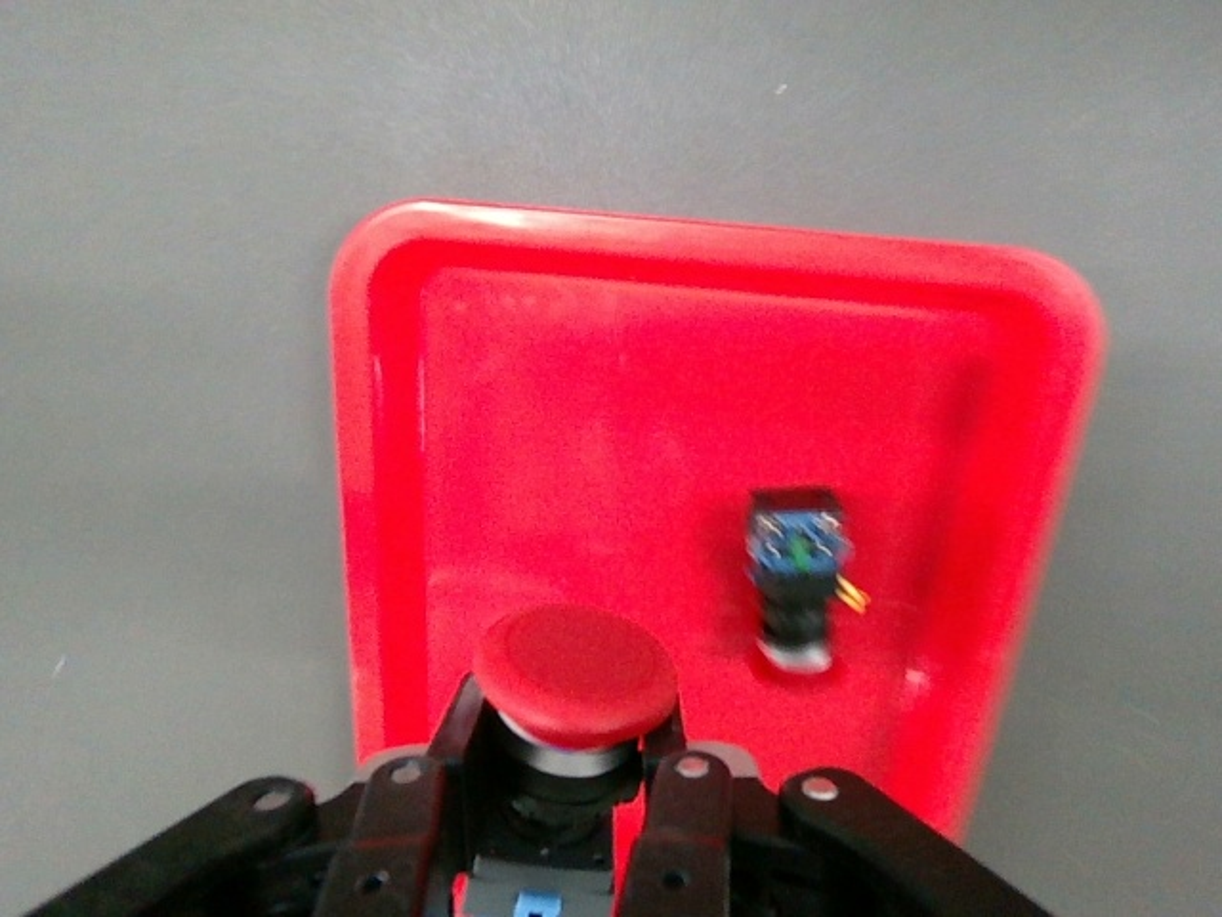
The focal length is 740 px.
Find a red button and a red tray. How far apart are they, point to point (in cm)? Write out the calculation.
Red button: at (575, 673), depth ≈ 13.8 cm
Red tray: at (569, 390), depth ≈ 29.1 cm
Offset across the image ≈ 6.9 cm
Depth offset = 29.1 - 13.8 = 15.3 cm
Straight-line distance = sqrt(offset across the image^2 + depth offset^2) = sqrt(6.9^2 + 15.3^2) = 16.8 cm
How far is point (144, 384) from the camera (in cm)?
30.6
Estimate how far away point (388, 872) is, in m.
0.088
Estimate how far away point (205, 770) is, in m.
0.375
